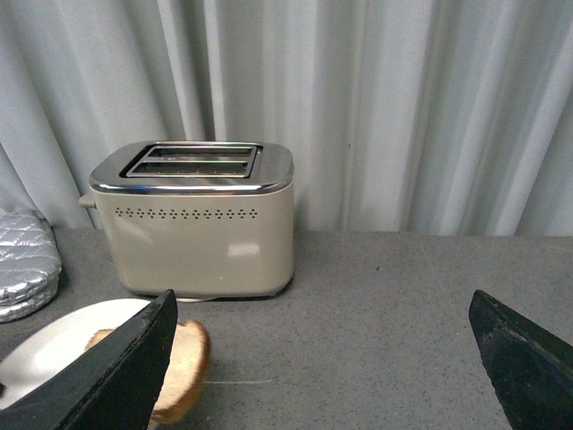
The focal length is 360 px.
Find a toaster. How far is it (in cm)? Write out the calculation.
Pixel: (198, 214)
Opposite edges: (101, 219), (293, 219)
Size in pixels = 293 - 101 = 192 px
Actual size ≈ 23.6 cm
Distance from the camera = focal length × actual size / size in pixels = 360 × 23.6 / 192 = 44.2 cm
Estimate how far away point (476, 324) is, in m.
0.096
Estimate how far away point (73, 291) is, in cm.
52.0
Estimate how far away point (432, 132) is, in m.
0.597
